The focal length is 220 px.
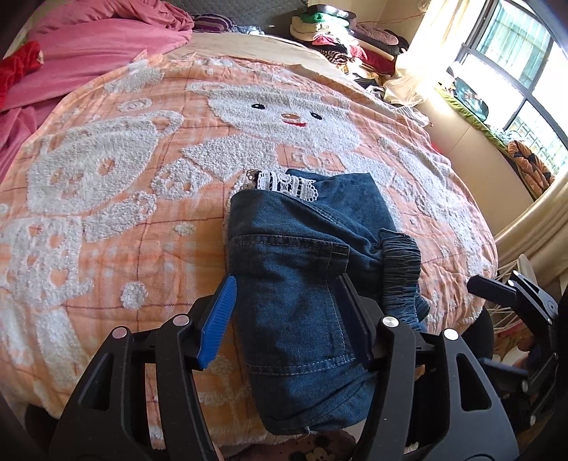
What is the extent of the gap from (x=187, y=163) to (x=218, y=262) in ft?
0.419

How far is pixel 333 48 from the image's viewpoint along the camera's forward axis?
1.223 m

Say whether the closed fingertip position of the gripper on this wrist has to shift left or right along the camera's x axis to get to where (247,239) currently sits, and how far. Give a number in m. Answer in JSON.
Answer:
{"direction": "left", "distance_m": 0.025}

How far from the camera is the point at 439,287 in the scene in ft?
0.747

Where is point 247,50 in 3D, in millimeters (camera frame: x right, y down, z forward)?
(-156, -760, 711)

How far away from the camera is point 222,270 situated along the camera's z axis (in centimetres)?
16.9

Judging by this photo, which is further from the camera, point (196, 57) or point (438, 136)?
point (438, 136)

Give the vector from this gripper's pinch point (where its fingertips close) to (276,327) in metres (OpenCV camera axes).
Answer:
(-0.004, 0.030, -0.002)

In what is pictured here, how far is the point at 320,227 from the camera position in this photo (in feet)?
0.559

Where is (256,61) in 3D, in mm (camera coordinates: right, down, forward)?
(-90, -555, 578)

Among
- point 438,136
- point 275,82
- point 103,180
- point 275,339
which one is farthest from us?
point 438,136

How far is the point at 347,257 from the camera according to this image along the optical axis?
0.153 meters

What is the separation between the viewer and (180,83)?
1.162ft

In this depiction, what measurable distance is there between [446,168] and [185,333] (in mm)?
624

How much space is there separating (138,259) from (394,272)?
0.203 m

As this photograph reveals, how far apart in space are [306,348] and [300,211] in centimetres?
10.2

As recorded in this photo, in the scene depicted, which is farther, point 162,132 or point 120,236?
point 162,132

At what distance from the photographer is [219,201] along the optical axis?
8.29 inches

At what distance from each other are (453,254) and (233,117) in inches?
16.05

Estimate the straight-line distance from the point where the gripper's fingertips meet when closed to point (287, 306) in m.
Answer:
0.021

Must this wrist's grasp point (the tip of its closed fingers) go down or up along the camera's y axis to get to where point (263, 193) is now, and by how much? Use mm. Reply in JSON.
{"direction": "up", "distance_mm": 60}

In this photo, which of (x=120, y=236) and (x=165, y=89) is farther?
(x=165, y=89)

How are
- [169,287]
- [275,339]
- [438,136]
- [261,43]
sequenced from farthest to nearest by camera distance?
[438,136], [261,43], [169,287], [275,339]

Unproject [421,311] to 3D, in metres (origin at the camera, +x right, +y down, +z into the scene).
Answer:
(0.125, 0.078, 0.158)

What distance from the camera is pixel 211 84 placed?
0.376 m

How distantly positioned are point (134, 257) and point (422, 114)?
1930mm

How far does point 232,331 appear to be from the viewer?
0.149 m
